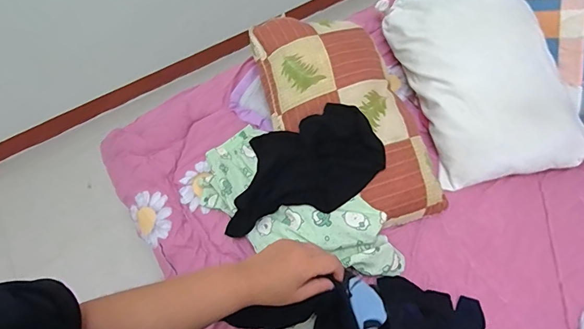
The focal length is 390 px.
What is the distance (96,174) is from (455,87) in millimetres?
1303

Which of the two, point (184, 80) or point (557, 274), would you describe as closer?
point (557, 274)

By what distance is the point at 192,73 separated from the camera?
69.85 inches

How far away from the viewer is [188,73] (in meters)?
1.770

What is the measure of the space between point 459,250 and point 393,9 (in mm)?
678

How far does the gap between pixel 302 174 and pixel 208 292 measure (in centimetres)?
48.1

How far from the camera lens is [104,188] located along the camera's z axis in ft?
4.985

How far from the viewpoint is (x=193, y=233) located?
2.996 feet

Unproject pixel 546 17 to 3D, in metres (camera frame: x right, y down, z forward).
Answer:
(0.664, -0.385, 1.047)

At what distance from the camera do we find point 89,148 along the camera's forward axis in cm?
156.0

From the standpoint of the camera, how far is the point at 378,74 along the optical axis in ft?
3.166

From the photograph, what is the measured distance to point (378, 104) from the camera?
93.6 cm

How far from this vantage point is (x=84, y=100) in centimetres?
159.8

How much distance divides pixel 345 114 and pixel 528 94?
409 mm

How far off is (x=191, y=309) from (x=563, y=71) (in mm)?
1103

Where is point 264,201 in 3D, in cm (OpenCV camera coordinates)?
(-6.3, 8.3, 89.6)

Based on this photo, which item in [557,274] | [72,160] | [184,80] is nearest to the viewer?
[557,274]

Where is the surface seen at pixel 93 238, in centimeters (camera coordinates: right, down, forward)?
(-78.3, 29.3, 152.6)

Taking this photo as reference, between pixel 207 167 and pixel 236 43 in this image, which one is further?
pixel 236 43

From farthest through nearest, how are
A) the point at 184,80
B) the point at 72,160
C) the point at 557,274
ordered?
the point at 184,80 > the point at 72,160 > the point at 557,274

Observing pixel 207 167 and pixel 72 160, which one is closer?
pixel 207 167

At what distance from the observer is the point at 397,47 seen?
43.15 inches

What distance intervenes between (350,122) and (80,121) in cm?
127.1
